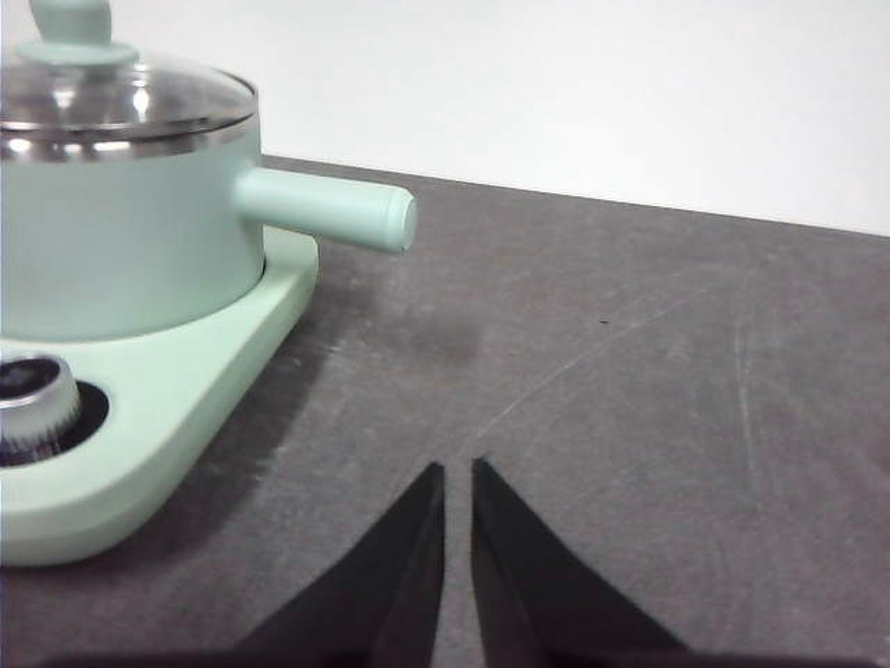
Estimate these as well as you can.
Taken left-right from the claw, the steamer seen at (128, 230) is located 5 inches left.
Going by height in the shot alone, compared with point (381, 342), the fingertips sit lower.
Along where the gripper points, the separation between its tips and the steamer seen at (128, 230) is 6 inches.
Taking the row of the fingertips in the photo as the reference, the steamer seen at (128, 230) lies above it.
